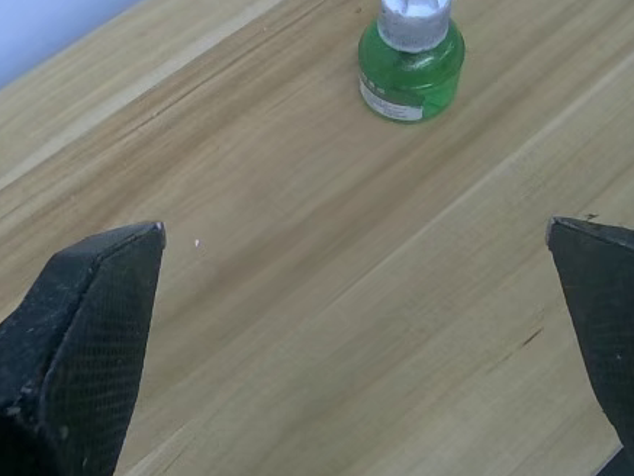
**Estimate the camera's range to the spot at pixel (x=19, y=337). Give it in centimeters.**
Looks like 6.5 centimeters.

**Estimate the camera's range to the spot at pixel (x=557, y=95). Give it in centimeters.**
Looks like 24.8 centimeters.

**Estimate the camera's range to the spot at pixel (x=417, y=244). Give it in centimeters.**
Looks like 22.8 centimeters.

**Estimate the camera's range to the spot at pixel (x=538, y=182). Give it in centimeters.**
Looks like 23.3 centimeters.

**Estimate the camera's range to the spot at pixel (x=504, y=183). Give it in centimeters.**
Looks like 23.4 centimeters.

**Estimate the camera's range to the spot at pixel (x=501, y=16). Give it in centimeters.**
Looks like 27.0 centimeters.

